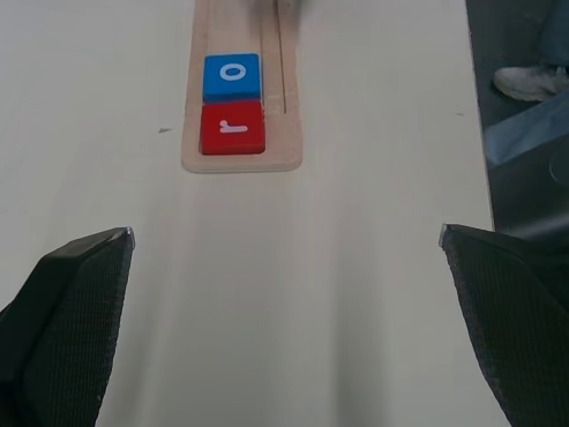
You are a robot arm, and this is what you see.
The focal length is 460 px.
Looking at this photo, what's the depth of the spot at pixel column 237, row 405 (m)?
0.172 metres

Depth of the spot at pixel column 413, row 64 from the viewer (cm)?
26.7 centimetres

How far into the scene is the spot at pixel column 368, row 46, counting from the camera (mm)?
273 millimetres

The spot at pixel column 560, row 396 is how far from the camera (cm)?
7.0 centimetres

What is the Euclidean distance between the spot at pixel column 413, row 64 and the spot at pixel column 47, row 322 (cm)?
25.3 centimetres

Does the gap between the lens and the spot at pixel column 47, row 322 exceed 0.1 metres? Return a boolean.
false

